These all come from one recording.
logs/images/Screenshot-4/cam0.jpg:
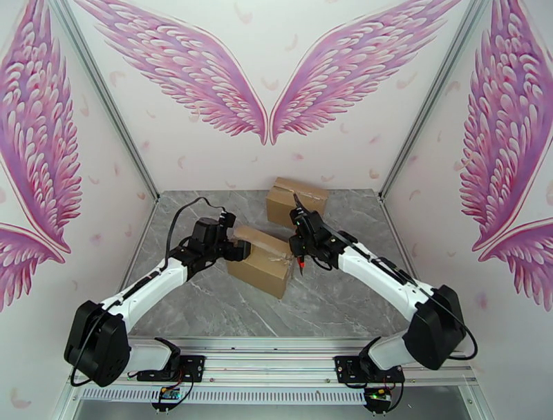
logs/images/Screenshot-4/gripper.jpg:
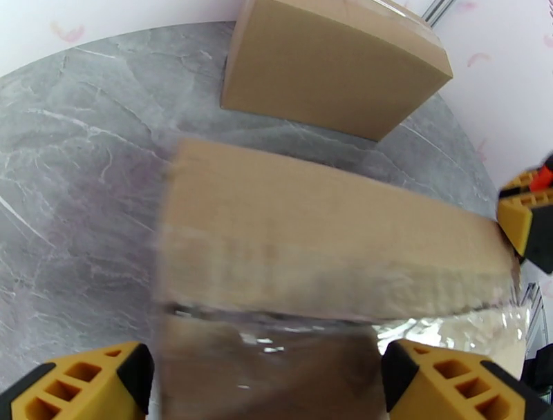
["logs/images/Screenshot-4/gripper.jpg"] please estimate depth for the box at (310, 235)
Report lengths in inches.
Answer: I'd estimate 4.1 in.
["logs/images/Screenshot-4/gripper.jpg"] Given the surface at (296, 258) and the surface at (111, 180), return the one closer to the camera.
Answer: Should be the surface at (296, 258).
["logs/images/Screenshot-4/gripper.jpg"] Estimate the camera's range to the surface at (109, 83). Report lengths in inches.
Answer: Approximately 11.5 in.
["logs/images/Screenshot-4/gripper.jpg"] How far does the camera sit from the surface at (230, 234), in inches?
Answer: It's roughly 3.8 in from the lens.
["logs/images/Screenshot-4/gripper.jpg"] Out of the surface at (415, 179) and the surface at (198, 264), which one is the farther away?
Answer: The surface at (415, 179), it's more distant.
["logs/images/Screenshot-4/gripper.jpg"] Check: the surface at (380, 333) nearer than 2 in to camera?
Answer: no
